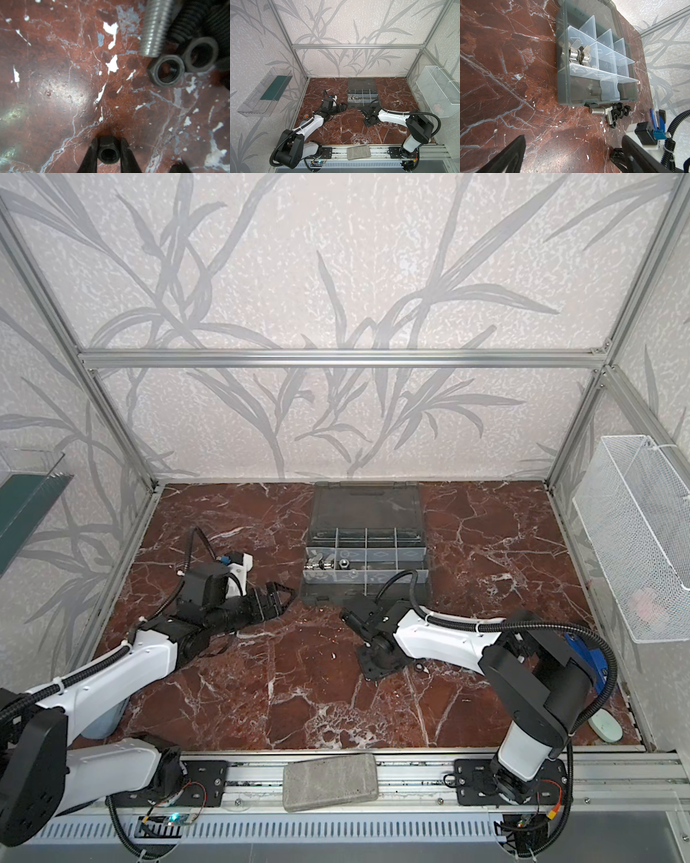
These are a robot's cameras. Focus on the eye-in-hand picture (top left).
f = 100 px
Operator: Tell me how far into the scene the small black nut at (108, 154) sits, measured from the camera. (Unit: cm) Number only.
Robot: 9.1
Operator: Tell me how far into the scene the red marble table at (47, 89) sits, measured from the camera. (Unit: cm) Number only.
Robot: 8.2
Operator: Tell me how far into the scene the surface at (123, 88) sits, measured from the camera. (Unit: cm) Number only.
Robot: 8.3
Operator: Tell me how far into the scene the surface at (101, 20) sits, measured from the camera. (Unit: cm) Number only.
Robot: 6.9
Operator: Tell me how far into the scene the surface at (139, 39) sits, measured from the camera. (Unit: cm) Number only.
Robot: 7.3
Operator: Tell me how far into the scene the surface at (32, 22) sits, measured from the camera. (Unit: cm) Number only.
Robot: 6.8
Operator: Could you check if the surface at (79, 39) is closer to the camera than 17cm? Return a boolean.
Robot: True
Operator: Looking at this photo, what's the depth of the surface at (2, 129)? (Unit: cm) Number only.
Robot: 9.1
